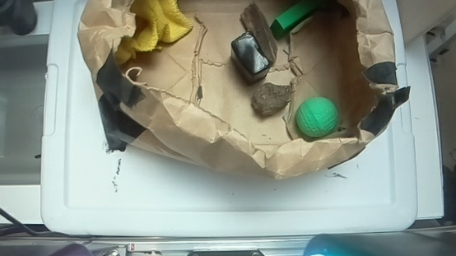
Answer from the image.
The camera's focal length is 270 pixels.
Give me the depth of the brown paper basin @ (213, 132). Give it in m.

0.17 m

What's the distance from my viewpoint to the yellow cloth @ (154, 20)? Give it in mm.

255 mm

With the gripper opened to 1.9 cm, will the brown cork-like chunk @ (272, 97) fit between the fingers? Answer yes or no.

no

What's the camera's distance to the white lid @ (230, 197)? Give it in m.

0.28 m

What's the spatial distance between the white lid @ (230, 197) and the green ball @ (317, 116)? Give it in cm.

12 cm

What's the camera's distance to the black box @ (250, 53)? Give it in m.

0.25 m

